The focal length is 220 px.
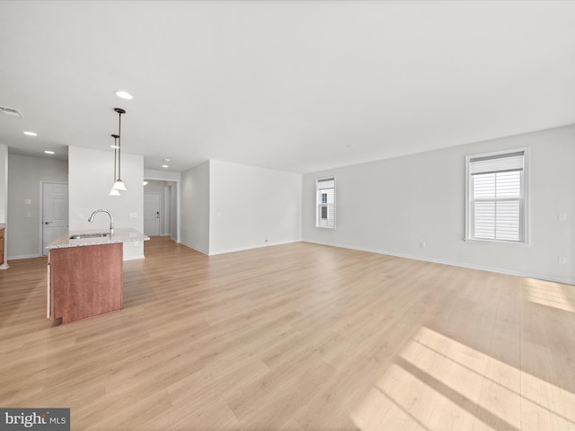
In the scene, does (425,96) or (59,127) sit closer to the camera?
(425,96)

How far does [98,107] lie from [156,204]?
771 cm

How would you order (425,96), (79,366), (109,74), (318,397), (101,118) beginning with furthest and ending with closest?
1. (101,118)
2. (425,96)
3. (109,74)
4. (79,366)
5. (318,397)

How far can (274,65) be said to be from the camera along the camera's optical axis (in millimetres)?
2047

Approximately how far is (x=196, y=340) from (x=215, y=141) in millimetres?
3521

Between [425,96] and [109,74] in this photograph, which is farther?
[425,96]

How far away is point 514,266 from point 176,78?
20.2 feet

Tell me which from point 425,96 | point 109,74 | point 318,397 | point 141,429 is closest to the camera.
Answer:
point 141,429

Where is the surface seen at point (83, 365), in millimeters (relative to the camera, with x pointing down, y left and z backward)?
(1189, 1625, -1736)

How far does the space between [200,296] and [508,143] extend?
19.8ft

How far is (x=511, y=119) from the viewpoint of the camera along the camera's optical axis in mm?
3342

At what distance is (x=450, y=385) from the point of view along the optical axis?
1.54m

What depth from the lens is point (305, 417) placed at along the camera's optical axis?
1298mm

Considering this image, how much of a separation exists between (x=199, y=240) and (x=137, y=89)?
4.69 metres

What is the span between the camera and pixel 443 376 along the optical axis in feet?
5.34

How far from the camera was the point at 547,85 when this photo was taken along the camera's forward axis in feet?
7.95

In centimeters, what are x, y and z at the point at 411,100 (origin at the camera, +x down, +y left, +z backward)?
(-142, -154, -270)

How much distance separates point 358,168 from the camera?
6535 millimetres

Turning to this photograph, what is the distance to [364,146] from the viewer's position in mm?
4766

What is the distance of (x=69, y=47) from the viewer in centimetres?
180

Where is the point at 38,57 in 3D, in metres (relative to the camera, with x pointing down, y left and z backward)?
(-1.39, 2.19, -1.92)

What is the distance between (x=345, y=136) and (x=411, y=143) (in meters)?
1.54
